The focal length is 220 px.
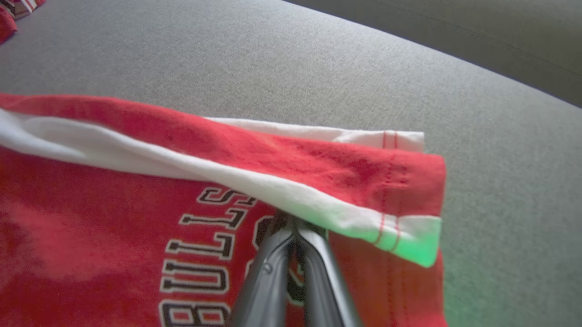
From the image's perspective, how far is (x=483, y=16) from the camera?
10.46 inches

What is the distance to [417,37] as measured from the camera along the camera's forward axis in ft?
0.997

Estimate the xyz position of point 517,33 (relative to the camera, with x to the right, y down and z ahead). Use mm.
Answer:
(275, -180, 254)

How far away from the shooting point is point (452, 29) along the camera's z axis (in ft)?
0.926

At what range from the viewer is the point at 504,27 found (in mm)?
258

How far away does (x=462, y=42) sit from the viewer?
0.922 ft

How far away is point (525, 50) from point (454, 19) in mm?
93

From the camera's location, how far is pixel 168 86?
0.182 metres

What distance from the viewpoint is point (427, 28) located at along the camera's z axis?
295 millimetres

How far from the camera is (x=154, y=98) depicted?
178 mm

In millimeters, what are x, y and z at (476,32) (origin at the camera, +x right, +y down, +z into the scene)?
(235, -189, 272)

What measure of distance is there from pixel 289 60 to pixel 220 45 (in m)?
0.062

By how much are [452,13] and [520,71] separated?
0.367ft

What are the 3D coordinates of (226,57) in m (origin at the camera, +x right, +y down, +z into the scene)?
(-0.056, -0.106, 0.191)

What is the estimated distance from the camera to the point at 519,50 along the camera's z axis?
0.257 metres
